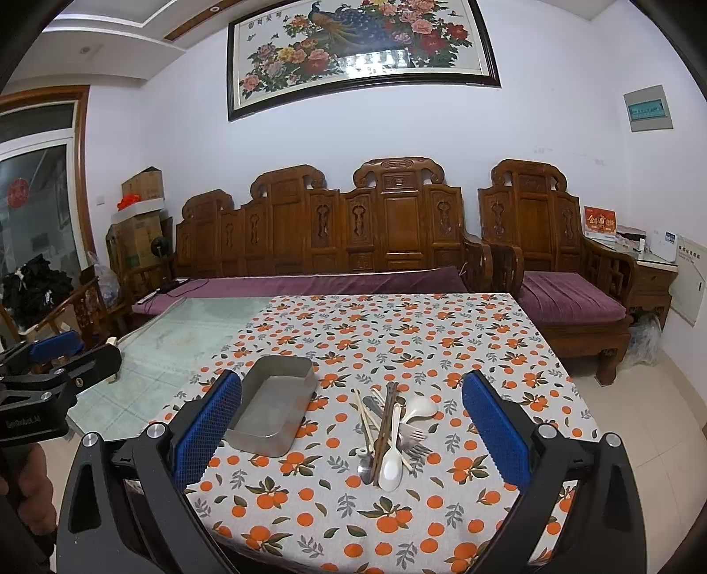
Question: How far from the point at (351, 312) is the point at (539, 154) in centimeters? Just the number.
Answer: 148.7

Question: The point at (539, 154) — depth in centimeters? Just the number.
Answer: 117.4

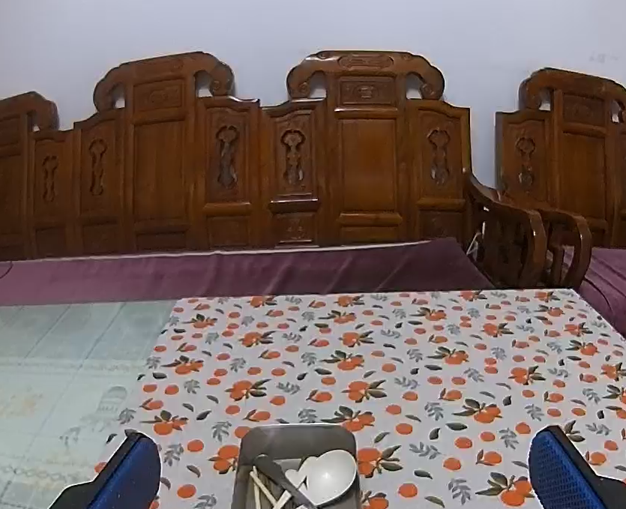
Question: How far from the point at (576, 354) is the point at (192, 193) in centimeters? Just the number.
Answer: 125.8

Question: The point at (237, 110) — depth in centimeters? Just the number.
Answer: 149.4

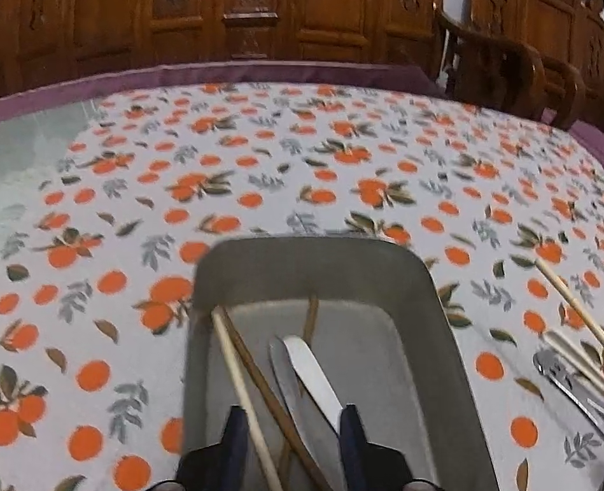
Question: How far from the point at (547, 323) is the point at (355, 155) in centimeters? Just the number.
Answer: 25.0

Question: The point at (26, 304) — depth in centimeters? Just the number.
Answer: 22.8

